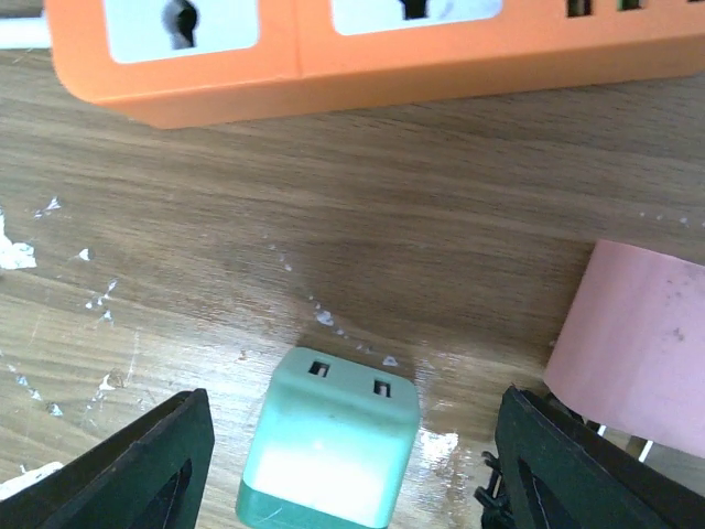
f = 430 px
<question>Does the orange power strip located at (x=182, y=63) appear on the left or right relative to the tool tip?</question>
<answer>Left</answer>
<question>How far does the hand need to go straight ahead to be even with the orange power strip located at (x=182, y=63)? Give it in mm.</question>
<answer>31 mm</answer>
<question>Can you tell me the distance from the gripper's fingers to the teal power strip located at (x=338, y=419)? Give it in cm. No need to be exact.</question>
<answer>1 cm</answer>
